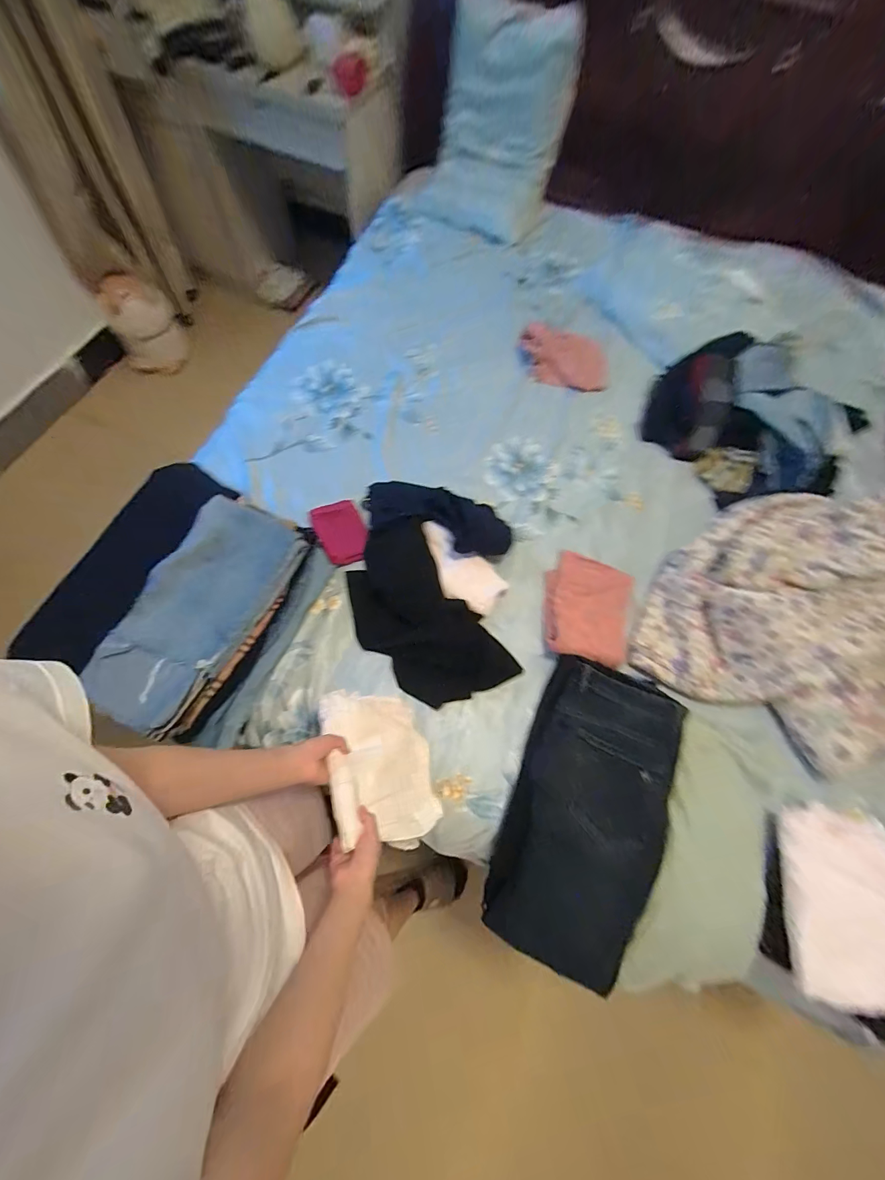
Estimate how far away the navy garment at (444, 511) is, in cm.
95.6
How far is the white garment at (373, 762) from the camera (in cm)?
69.6
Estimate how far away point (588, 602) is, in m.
0.87
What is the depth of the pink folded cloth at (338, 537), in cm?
93.3
